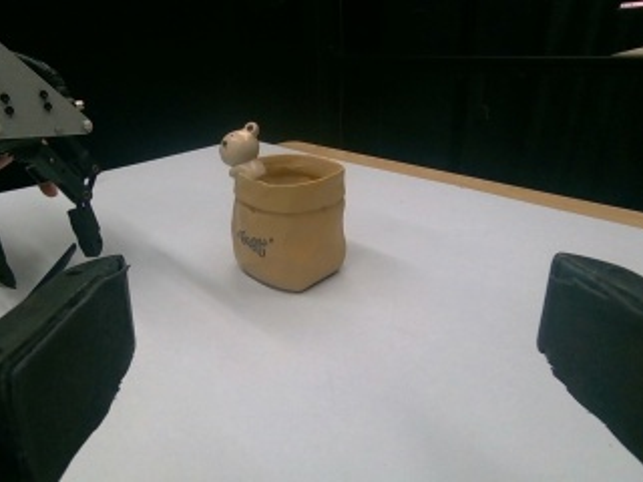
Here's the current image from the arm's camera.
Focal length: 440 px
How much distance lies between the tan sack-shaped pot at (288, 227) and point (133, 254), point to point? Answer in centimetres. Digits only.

16.3

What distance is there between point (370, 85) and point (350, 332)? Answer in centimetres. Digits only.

148.1

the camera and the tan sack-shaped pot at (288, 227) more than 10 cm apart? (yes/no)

Yes.

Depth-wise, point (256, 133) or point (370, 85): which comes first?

point (256, 133)

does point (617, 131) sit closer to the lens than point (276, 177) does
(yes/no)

No.

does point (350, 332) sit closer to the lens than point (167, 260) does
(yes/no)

Yes.

